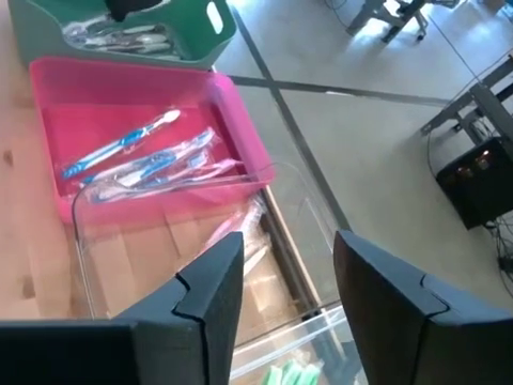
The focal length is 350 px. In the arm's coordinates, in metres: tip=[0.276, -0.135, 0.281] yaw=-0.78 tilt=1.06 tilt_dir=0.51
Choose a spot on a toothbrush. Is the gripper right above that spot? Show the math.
Toothbrush: pixel (109, 150)
Spot straight below the gripper: (135, 379)
Offset right in the image ≈ -0.084 m
Offset up in the image ≈ 0.236 m
Image right, in the arm's axes = (cos(yaw), sin(yaw)) = (cos(-0.78), sin(-0.78)) = (0.711, -0.703)
Image up, in the arm's axes = (-sin(yaw), cos(yaw)) = (0.703, 0.711)
Move = offset right × image right + offset up × image up = -0.084 × (0.711, -0.703) + 0.236 × (0.703, 0.711) = (0.106, 0.227) m
Goal = tip + move = (0.276, -0.135) + (0.106, 0.227) = (0.382, 0.092) m
Length of the move = √(0.106² + 0.227²) = 0.251 m
Lined up (within 0.02 m)? 0.251 ≥ 0.02, so no
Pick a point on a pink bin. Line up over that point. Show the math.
Pink bin: pixel (99, 97)
Spot straight below the gripper: (135, 379)
Offset right in the image ≈ -0.116 m
Offset up in the image ≈ 0.310 m
Image right, in the arm's axes = (cos(yaw), sin(yaw)) = (cos(-0.78), sin(-0.78)) = (0.711, -0.703)
Image up, in the arm's axes = (-sin(yaw), cos(yaw)) = (0.703, 0.711)
Move = offset right × image right + offset up × image up = -0.116 × (0.711, -0.703) + 0.310 × (0.703, 0.711) = (0.135, 0.302) m
Goal = tip + move = (0.276, -0.135) + (0.135, 0.302) = (0.411, 0.167) m
Length of the move = √(0.135² + 0.302²) = 0.331 m
Lined up to begin with (within 0.02 m)? 0.331 ≥ 0.02, so no
